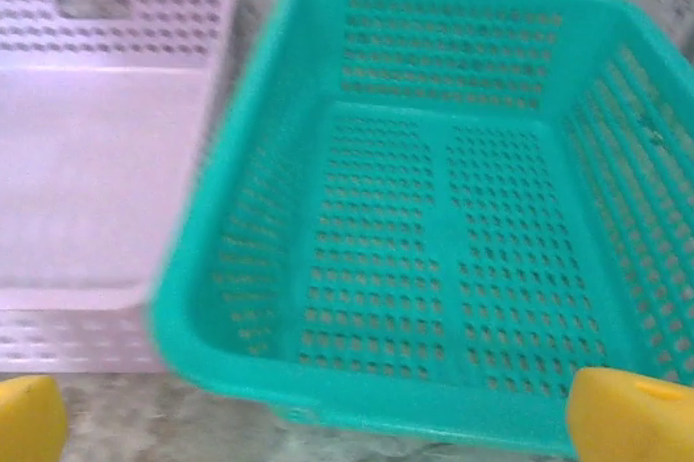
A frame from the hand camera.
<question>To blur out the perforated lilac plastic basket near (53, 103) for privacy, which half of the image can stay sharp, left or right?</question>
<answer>right</answer>
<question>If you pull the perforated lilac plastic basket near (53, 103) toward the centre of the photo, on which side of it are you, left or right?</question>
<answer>right</answer>
